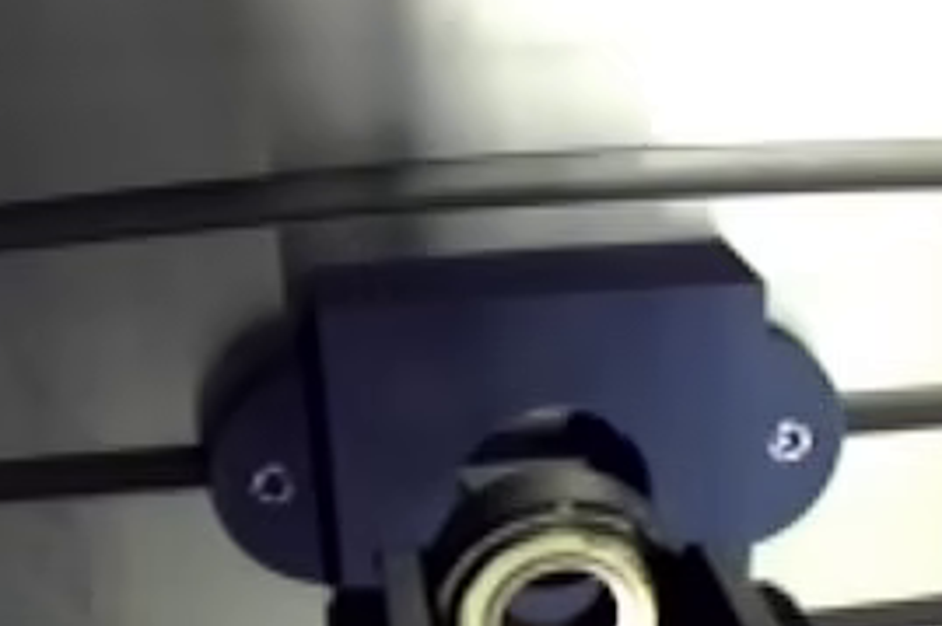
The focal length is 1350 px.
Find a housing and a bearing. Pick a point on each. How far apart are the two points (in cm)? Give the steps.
Housing: at (421, 375), depth ≈ 21.9 cm
Bearing: at (555, 610), depth ≈ 17.9 cm
Offset across the image ≈ 3.7 cm
Depth offset = 21.9 − 17.9 = 4.0 cm
Straight-line distance = √(offset across the image² + depth offset²) = √(3.7² + 4.0²) = 5.4 cm
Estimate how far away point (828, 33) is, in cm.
21.6
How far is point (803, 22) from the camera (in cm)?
21.5
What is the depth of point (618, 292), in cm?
21.4
